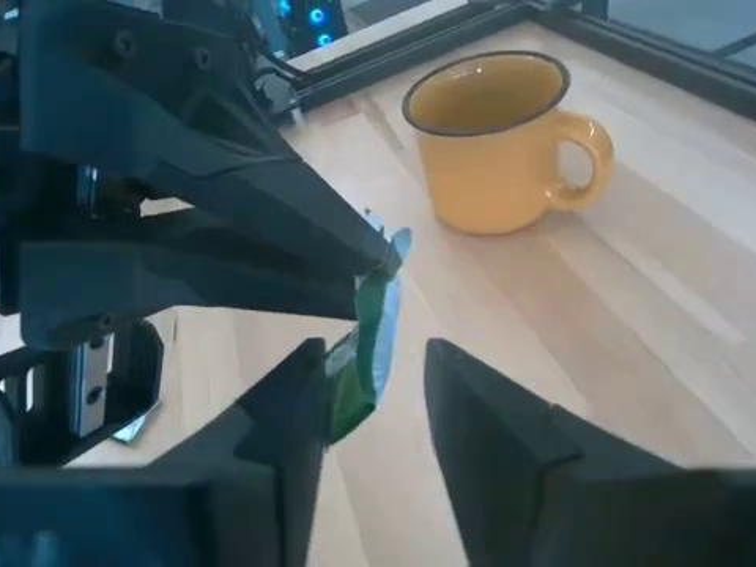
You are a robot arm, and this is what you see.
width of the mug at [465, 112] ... 0.102m.
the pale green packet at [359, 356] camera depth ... 0.105m.
